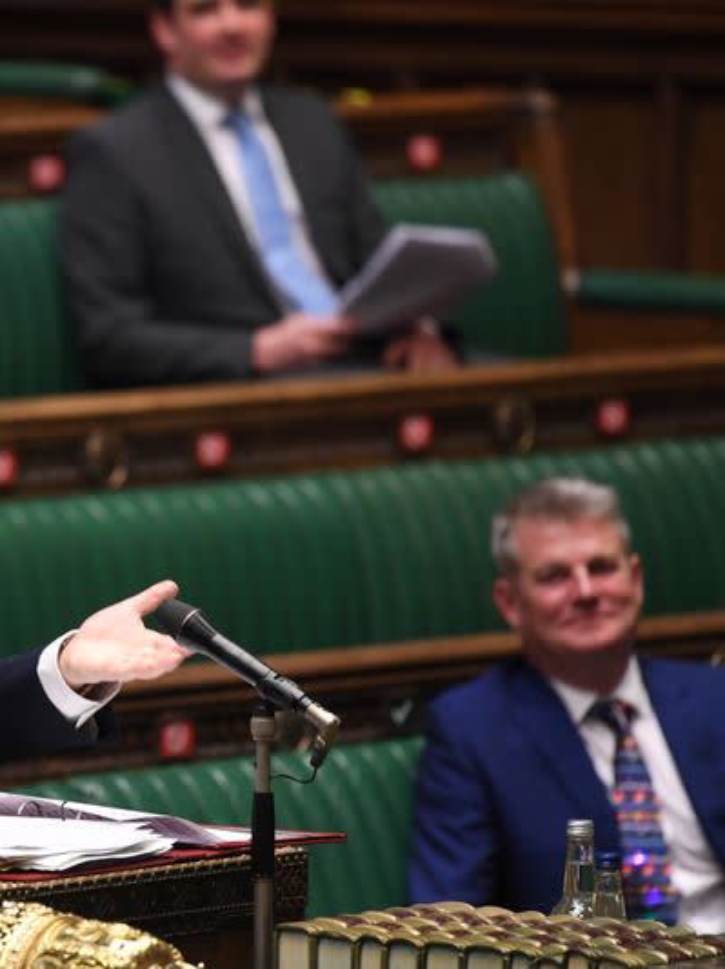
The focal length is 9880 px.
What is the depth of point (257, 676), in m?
9.586
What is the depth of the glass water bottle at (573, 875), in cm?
1003.2
